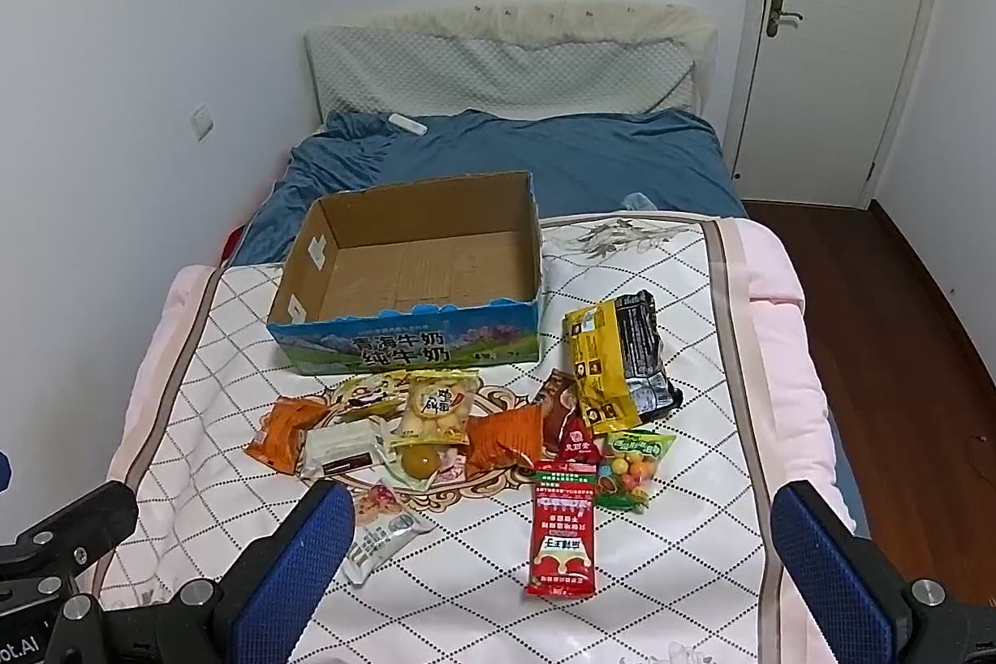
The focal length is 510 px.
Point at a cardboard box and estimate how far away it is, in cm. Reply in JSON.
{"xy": [424, 274], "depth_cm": 73.3}
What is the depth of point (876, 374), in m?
1.521
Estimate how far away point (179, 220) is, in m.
1.000
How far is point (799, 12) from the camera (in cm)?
150.4
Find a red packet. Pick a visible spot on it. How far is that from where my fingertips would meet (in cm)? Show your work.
Where the fingertips would meet: pixel (568, 477), depth ≈ 12.9 cm
Red packet: pixel (563, 486), depth ≈ 49.5 cm
Forward = object depth − fingertip depth = 49.5 − 12.9 = 36.6 cm
Right of the fingertips ≈ -0.2 cm
Down from the fingertips ≈ 11.3 cm
Distance = √(forward² + right² + down²) = √(36.6² + (-0.2)² + 11.3²) = 38.3 cm
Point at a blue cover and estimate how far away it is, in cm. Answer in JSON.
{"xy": [586, 161], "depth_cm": 149.3}
